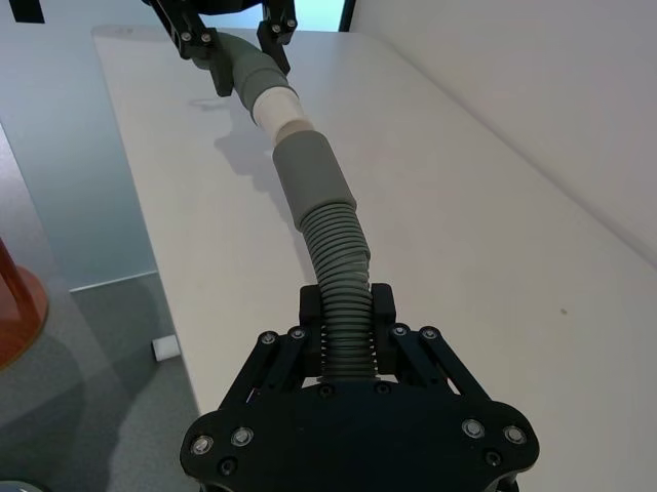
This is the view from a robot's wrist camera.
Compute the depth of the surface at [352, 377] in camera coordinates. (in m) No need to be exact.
0.16 m
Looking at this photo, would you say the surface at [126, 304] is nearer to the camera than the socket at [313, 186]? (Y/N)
N
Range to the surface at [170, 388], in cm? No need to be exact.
115 cm
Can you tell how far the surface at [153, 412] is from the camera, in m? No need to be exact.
1.10 m
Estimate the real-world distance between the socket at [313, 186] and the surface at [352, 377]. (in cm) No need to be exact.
9 cm
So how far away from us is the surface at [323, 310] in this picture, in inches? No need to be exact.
7 in
